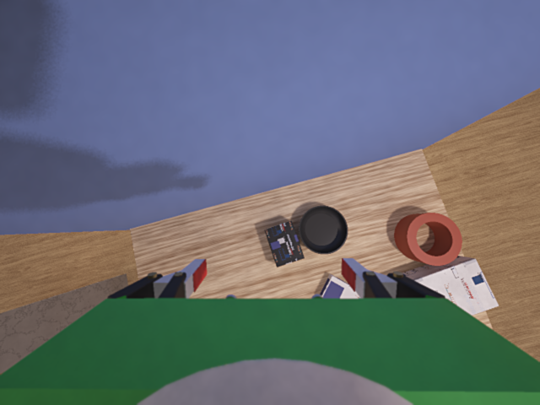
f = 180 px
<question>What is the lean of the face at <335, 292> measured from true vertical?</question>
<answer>Approximately 90°</answer>
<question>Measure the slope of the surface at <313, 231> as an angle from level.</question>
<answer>Approximately 0°</answer>
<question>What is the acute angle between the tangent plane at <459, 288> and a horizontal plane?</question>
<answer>Approximately 0°</answer>
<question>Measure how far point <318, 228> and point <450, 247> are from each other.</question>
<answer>Approximately 28.2 centimeters</answer>
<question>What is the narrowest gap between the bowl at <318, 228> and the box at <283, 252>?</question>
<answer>Approximately 0.7 centimeters</answer>
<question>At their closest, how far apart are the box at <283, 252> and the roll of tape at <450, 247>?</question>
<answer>Approximately 22.9 centimeters</answer>
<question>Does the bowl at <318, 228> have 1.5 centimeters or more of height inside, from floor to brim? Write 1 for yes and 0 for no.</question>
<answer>1</answer>
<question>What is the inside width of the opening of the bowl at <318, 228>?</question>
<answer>Approximately 11.0 centimeters</answer>
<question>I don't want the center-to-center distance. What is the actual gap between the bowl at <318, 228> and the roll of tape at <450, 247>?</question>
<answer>Approximately 12.2 centimeters</answer>
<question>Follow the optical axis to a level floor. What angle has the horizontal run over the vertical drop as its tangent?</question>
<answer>Approximately 7°</answer>
